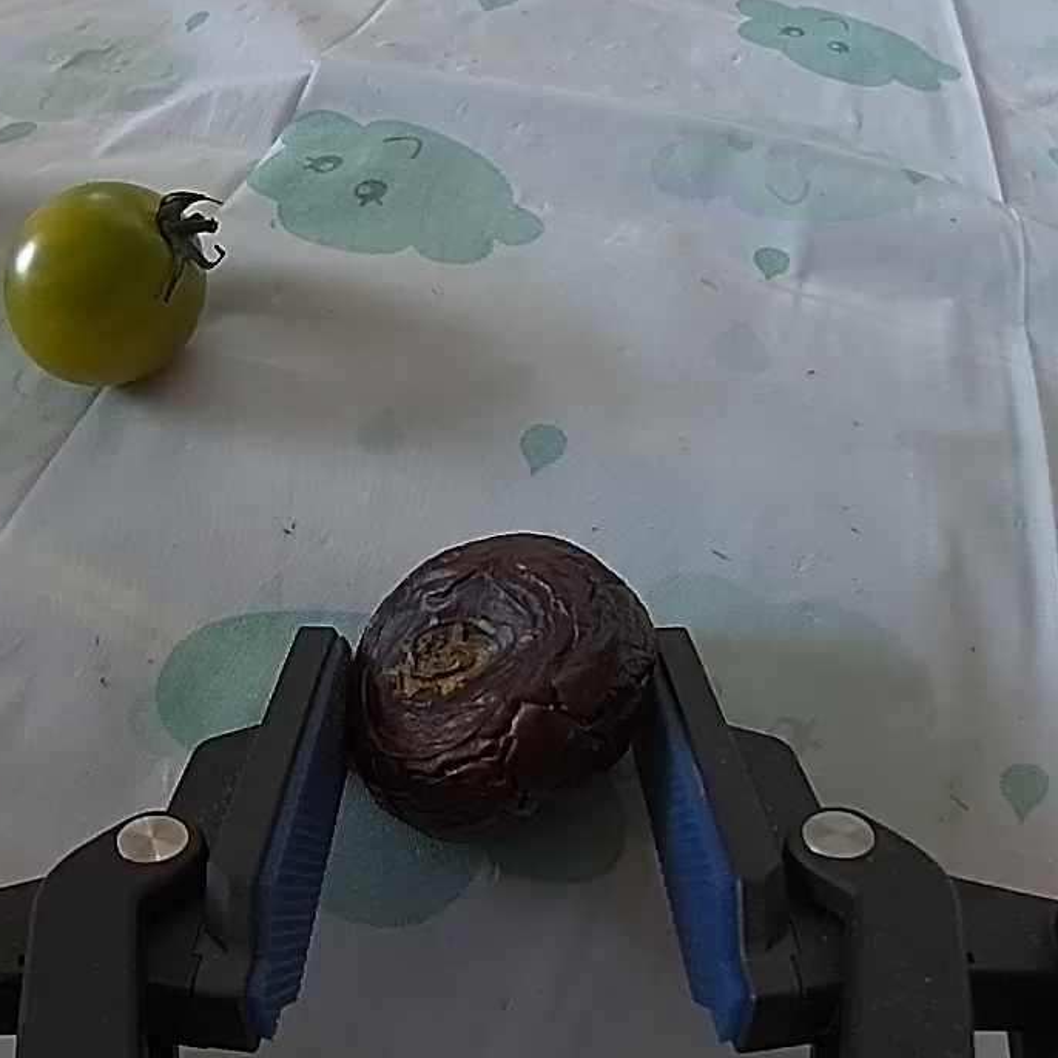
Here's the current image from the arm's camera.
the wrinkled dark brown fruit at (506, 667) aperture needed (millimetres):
38
